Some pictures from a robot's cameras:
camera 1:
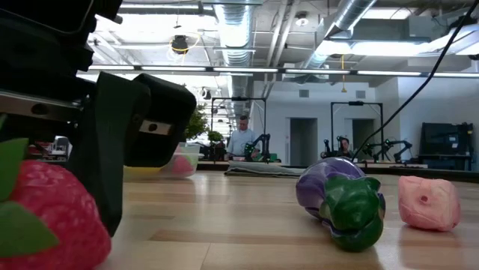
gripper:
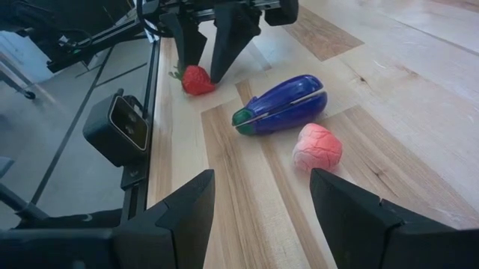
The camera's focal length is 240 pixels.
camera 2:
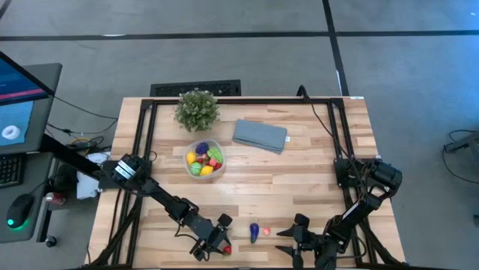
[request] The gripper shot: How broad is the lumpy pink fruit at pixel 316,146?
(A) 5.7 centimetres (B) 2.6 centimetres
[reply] (B)
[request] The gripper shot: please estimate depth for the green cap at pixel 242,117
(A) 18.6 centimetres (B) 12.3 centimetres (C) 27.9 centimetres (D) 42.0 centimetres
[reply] (A)
